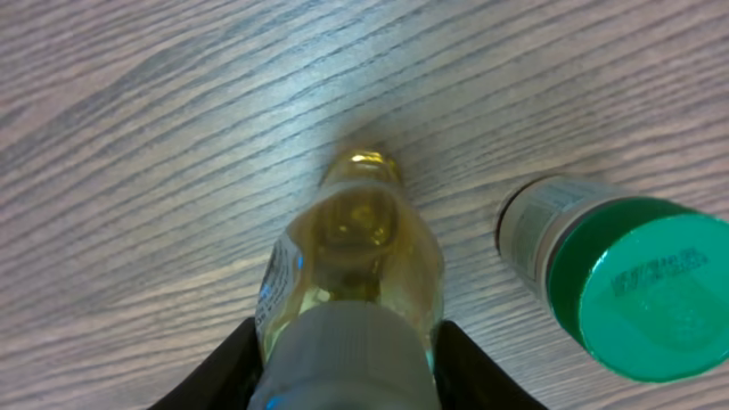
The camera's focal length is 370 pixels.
depth to the bottle at (355, 341) - 2.7 inches
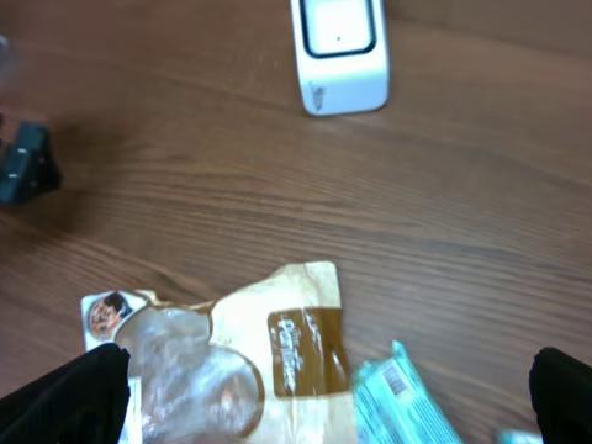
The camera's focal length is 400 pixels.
depth to the barcode - 12.8 inches
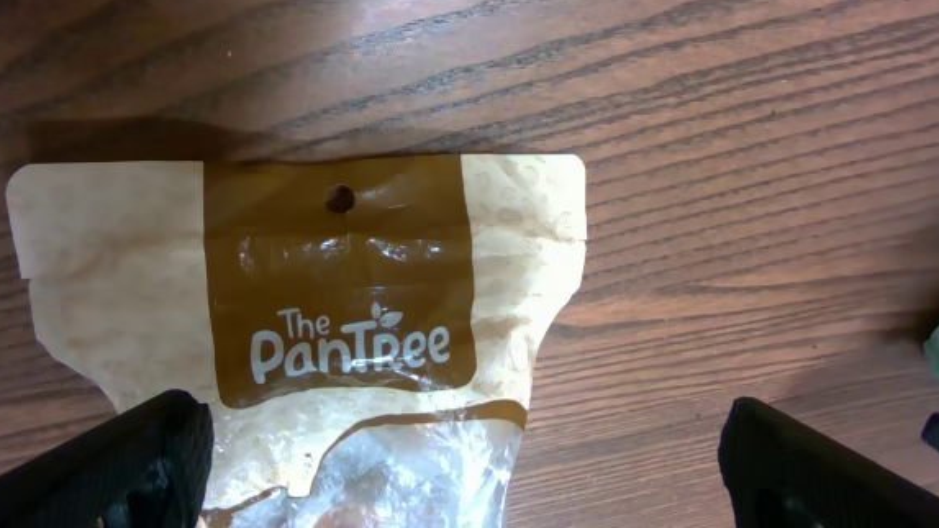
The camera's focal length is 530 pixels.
depth to the packet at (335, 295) - 5.5 inches
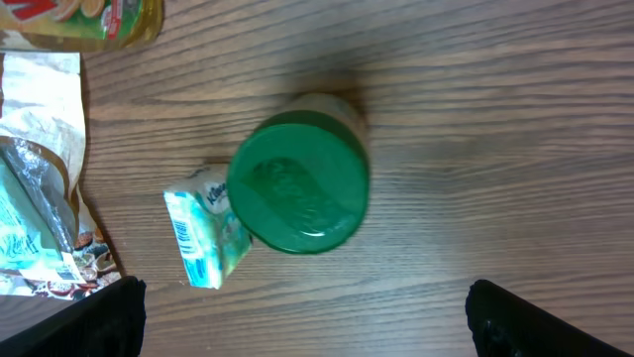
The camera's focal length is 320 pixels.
depth to the yellow bottle - 5.6 inches
